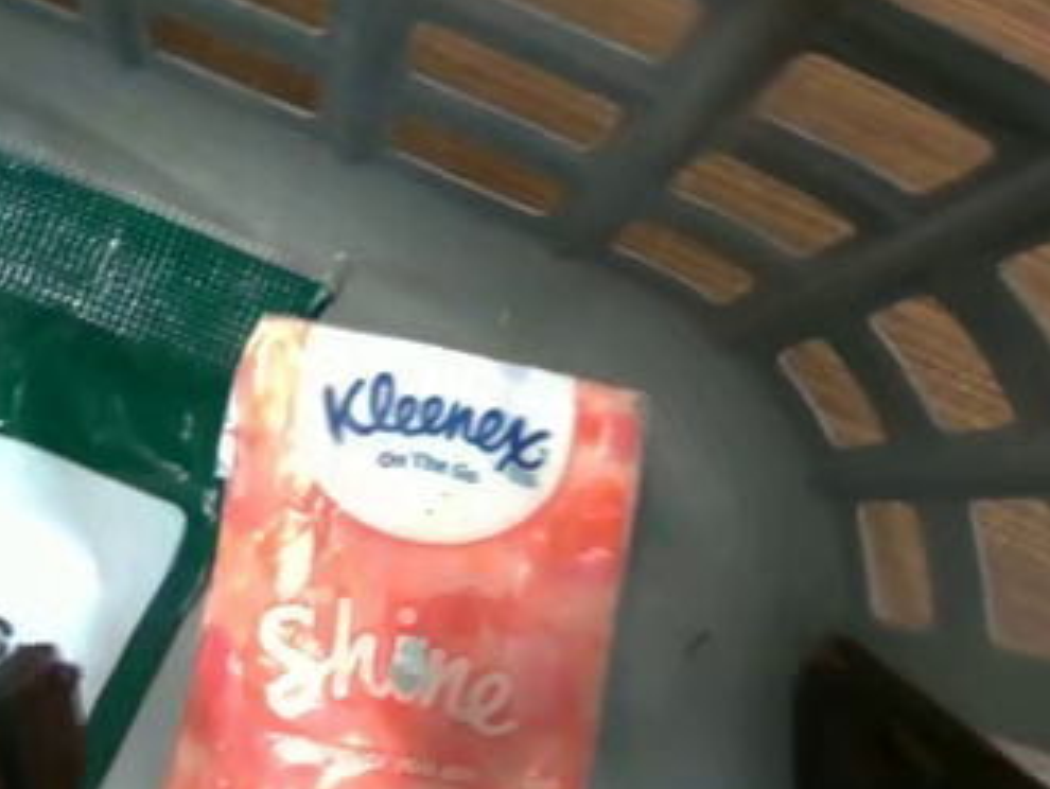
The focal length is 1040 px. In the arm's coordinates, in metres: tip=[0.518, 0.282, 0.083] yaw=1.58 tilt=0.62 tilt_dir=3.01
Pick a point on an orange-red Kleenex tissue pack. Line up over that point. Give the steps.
Orange-red Kleenex tissue pack: pixel (415, 602)
Going straight down, the gripper lands at: (409, 647)
Offset right in the picture ≈ 0.000 m
Offset up in the picture ≈ 0.006 m
Picture right, in the arm's axes = (cos(yaw), sin(yaw)) = (cos(1.58), sin(1.58)) = (-0.009, 1.000)
Picture up, in the arm's axes = (-sin(yaw), cos(yaw)) = (-1.000, -0.009)
Move = offset right × picture right + offset up × picture up = 0.000 × (-0.009, 1.000) + 0.006 × (-1.000, -0.009) = (-0.006, 0.000) m
Goal = tip + move = (0.518, 0.282) + (-0.006, 0.000) = (0.512, 0.282) m
Distance to move = √((-0.006)² + 0.000²) = 0.006 m
Lined up already (within 0.02 m)? 0.006 < 0.02, so yes
